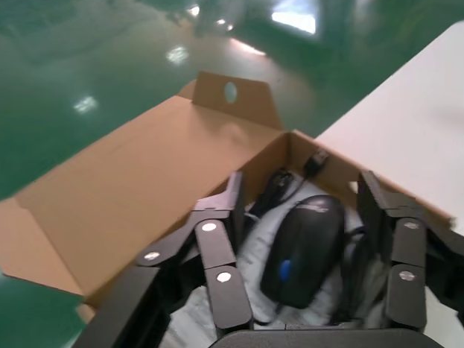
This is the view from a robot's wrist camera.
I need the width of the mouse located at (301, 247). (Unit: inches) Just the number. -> 2.2
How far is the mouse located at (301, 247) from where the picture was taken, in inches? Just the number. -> 10.4
